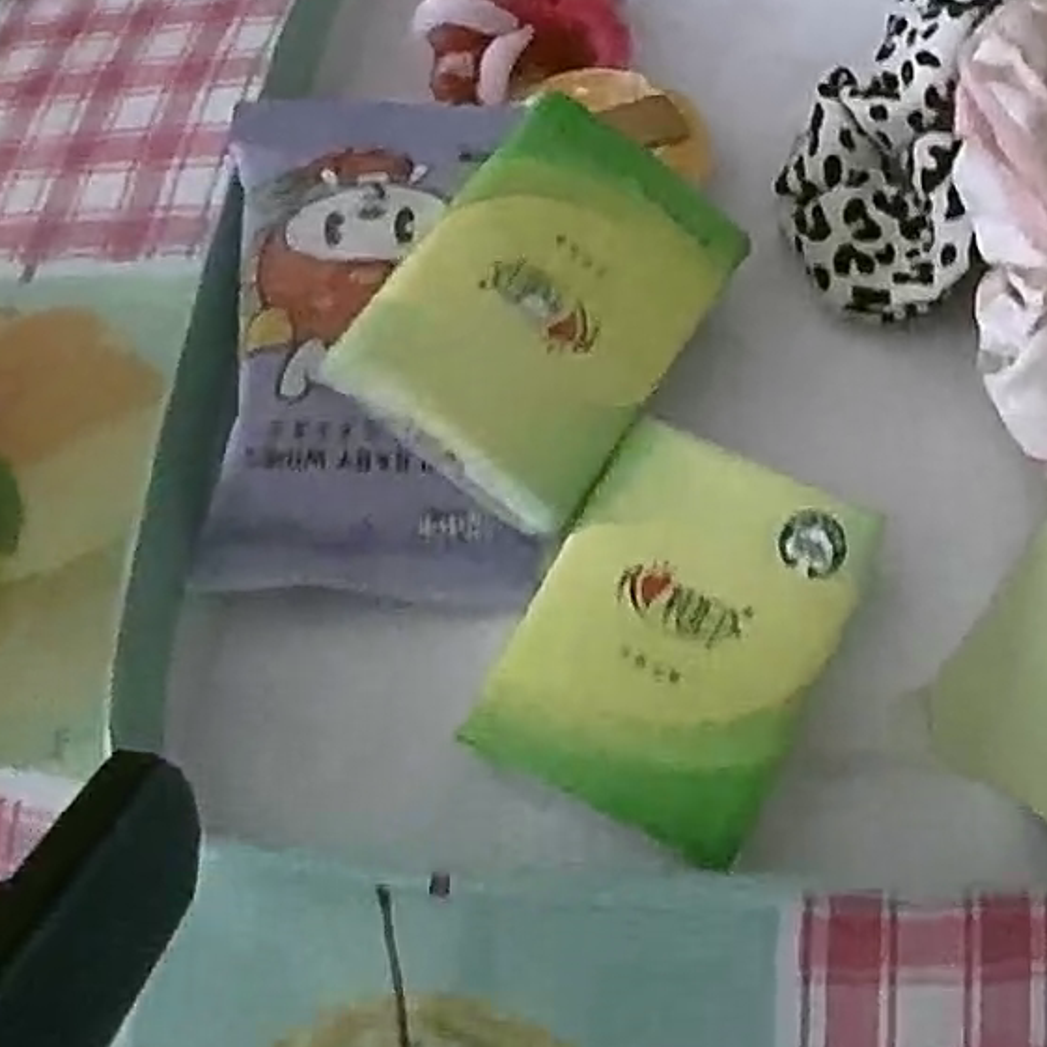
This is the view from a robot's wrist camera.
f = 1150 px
### Reading the scene right to left like a line of text, which comes first, the spotted scrunchie at (866, 183) or the purple wipes pack at (318, 495)?
the spotted scrunchie

### True or false: from the camera, it is false that the purple wipes pack at (318, 495) is right of the green tissue pack at (534, 318)?
true

### Which side of the spotted scrunchie at (866, 183) do I nudge, right or left, so it ends up closer to the middle of the image?
right

